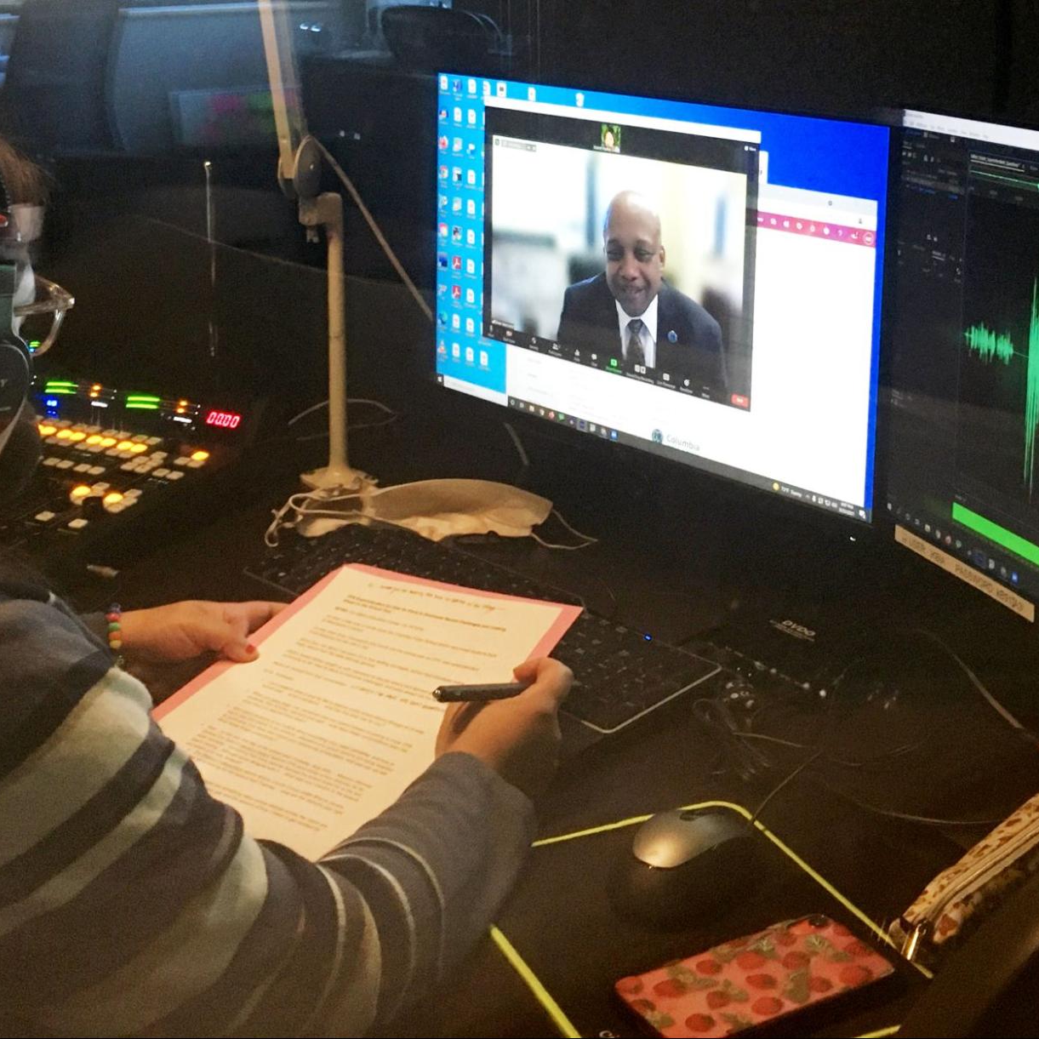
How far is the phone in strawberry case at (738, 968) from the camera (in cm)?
76.5
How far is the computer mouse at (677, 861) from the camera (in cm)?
83.0
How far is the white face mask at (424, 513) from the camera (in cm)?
138.6
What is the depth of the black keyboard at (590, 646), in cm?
110.1
